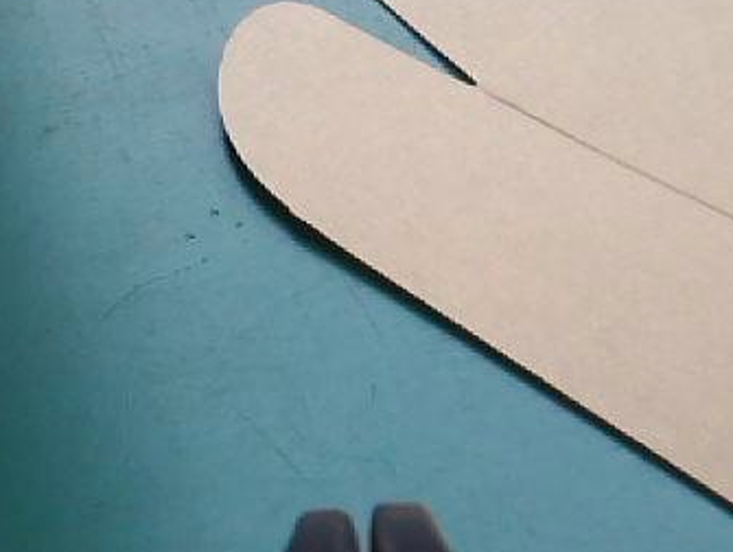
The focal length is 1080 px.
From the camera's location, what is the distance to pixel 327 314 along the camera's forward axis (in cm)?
34.1

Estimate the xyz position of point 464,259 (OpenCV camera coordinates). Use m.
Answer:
(0.033, -0.005, 0.358)

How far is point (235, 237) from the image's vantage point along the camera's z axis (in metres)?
0.365

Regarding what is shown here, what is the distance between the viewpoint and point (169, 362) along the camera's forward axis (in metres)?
0.327

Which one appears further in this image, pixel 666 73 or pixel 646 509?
pixel 666 73

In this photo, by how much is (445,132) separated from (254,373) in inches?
5.12

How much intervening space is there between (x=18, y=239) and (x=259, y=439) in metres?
0.118

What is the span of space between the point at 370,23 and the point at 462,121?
7.6 cm

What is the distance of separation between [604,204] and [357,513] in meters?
0.150

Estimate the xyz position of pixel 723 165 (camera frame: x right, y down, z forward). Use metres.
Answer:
(0.124, -0.039, 0.382)

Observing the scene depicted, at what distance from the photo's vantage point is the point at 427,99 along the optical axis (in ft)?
1.361

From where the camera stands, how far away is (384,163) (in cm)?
39.1

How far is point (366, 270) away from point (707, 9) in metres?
0.196

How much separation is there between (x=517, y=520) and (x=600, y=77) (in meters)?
0.195

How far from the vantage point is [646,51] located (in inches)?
16.83

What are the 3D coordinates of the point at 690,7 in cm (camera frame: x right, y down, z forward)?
(13.1, -10.9, 44.7)

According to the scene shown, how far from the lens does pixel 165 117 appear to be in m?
0.409

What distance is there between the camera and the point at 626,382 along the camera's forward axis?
324 mm

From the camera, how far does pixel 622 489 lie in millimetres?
298
